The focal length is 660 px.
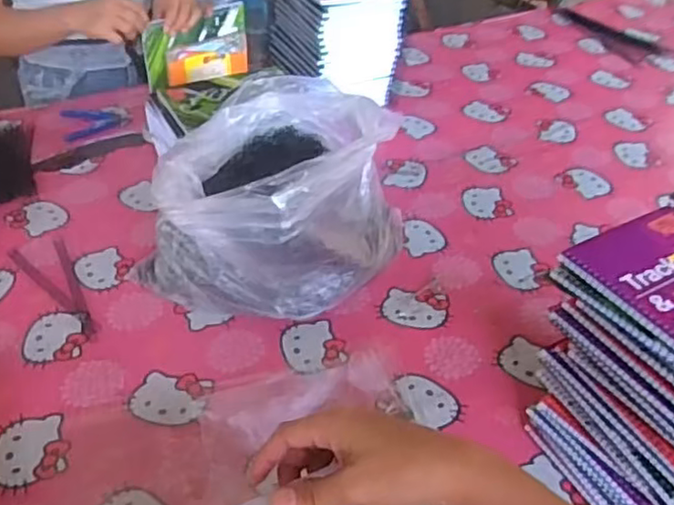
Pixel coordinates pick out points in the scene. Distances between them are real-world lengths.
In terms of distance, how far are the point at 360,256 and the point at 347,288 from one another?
0.133ft

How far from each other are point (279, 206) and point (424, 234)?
360 mm

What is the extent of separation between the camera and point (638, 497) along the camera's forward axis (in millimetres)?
595

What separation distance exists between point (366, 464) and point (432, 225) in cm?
62.2

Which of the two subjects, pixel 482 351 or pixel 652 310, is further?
pixel 482 351

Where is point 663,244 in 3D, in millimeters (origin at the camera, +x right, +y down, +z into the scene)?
(294, -7, 604)

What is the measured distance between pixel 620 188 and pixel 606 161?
77 mm

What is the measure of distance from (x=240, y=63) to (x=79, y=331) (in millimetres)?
666

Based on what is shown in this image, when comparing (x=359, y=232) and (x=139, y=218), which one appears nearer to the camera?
(x=359, y=232)

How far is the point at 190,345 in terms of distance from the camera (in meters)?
0.787

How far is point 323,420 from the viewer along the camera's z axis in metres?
0.427

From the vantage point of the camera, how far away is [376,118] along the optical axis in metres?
0.835

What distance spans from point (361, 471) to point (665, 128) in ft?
3.623

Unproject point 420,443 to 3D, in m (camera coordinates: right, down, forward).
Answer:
(0.049, 0.111, 0.386)

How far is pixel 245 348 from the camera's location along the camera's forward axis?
0.789 meters

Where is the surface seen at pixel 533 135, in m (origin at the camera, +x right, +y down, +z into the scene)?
(0.355, -0.213, 1.210)

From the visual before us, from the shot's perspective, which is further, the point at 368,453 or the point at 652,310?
the point at 652,310

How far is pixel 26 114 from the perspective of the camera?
1201 millimetres

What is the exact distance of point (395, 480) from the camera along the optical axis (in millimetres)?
387

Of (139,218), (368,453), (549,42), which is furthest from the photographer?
(549,42)

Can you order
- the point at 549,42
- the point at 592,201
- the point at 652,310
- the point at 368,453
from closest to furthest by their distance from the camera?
the point at 368,453 → the point at 652,310 → the point at 592,201 → the point at 549,42

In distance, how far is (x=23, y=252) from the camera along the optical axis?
904mm

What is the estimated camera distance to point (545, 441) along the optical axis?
682 millimetres
